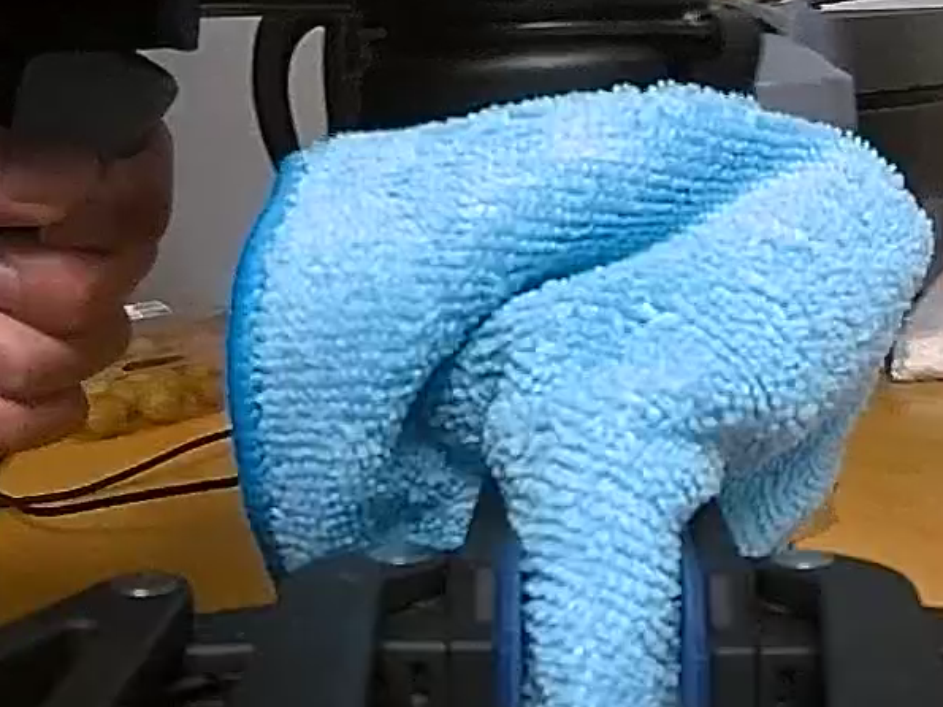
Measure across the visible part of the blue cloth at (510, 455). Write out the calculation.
Actual size ~ 6.7 cm
Endpoints: (238, 455), (839, 455)
Size in pixels = 839 - 238 = 601 px
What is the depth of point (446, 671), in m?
0.09
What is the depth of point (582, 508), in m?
0.11
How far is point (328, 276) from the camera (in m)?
0.12
